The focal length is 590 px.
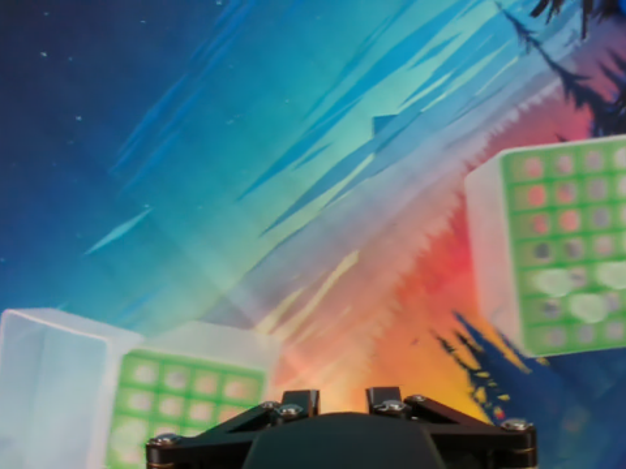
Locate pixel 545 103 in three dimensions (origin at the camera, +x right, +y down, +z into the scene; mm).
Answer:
(190, -107, 473)

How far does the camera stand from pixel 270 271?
487mm

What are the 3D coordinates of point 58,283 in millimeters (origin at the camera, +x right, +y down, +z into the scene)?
(-208, 40, 496)

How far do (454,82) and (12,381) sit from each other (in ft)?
1.300

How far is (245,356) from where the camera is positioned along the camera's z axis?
392 mm

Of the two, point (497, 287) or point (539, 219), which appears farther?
point (497, 287)

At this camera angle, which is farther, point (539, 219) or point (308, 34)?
point (308, 34)

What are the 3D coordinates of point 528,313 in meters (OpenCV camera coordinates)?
(0.129, 0.047, 0.345)

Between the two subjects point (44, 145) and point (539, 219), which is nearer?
point (539, 219)

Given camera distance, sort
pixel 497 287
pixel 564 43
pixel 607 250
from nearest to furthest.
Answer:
pixel 607 250
pixel 497 287
pixel 564 43

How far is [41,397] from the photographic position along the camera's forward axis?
1.461 ft

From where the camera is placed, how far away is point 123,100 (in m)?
0.491

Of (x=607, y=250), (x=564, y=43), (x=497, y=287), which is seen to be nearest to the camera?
(x=607, y=250)

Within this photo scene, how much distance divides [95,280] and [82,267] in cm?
1.5

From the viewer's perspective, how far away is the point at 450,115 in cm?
47.7

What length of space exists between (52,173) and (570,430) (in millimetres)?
474

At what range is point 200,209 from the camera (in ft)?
1.605

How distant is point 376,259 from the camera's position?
1.582 ft

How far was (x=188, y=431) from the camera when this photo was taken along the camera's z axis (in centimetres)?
35.3

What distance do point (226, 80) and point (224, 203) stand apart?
101 mm

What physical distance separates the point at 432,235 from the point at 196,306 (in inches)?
7.99

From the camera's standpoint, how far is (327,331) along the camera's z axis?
0.485m

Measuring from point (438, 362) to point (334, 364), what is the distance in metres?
0.086
